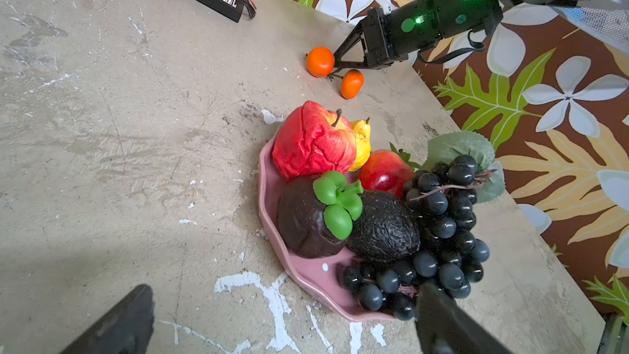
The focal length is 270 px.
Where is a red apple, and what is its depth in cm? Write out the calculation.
Location: (315, 147)
Opposite edges: (274, 144), (353, 132)
Size in pixels = sqrt((353 - 274)**2 + (144 - 132)**2) = 80 px
Real size ~ 7.1 cm
Distance = focal length * real size / size in pixels = 270 * 7.1 / 80 = 24.0 cm
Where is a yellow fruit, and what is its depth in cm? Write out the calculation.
Location: (363, 130)
Opposite edges: (358, 168), (362, 120)
Size in pixels = sqrt((362 - 358)**2 + (168 - 120)**2) = 48 px
Real size ~ 4.9 cm
Distance = focal length * real size / size in pixels = 270 * 4.9 / 48 = 27.6 cm
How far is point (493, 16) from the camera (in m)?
0.301
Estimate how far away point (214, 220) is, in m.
0.215
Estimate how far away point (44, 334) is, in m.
0.137
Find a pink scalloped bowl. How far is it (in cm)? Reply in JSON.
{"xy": [336, 299], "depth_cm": 21.6}
